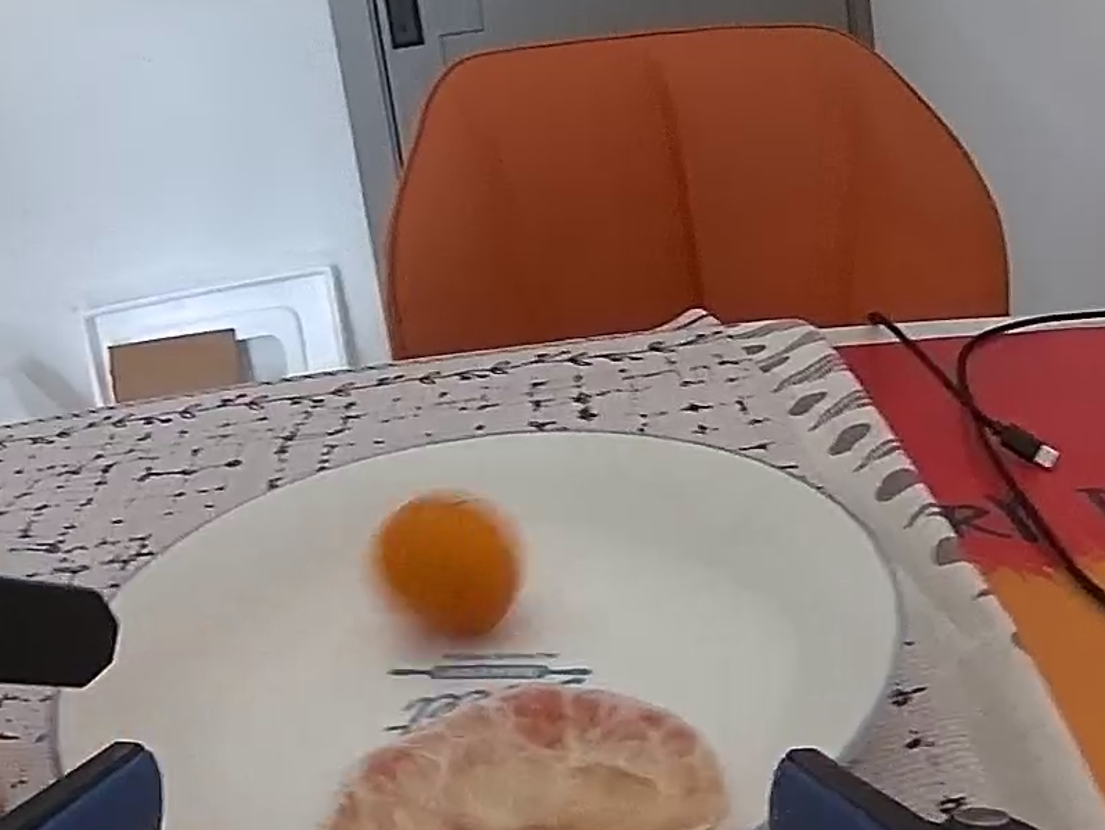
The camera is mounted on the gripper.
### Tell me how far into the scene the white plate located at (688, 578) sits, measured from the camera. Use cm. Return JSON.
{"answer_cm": 28.4}

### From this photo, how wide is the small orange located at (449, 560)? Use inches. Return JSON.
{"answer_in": 1.7}

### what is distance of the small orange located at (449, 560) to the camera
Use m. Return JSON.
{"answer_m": 0.279}

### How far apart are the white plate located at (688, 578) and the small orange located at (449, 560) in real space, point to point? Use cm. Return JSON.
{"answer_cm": 6.7}

